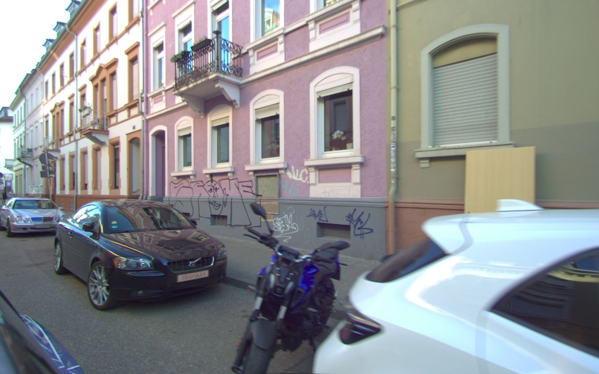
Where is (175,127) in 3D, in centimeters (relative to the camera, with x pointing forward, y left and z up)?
(1123, 432, 203)

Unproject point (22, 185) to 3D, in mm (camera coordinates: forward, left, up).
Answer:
(34577, 30211, 20)

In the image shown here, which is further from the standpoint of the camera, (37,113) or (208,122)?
(37,113)

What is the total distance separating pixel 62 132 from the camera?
23.0 meters

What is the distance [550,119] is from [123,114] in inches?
623

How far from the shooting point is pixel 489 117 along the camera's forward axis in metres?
4.94

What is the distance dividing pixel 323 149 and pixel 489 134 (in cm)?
324

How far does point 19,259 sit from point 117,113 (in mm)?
9837

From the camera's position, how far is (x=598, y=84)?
396cm

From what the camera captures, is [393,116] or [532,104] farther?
[393,116]

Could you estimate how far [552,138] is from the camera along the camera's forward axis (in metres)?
4.24

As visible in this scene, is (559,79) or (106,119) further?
(106,119)

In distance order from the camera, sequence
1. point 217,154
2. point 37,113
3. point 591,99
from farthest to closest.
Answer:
point 37,113
point 217,154
point 591,99

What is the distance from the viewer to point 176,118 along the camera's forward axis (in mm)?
11247

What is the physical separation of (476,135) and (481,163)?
59 cm

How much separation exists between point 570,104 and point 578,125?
0.29m

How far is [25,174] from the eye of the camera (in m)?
33.2

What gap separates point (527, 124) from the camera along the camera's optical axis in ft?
14.6

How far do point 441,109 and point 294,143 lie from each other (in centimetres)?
326

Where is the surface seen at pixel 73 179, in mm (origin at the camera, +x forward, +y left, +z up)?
(21479, 15280, 441)

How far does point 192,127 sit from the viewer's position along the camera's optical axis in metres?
10.4

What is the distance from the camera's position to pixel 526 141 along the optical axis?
445cm

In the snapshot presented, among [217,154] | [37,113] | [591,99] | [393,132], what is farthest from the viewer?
[37,113]
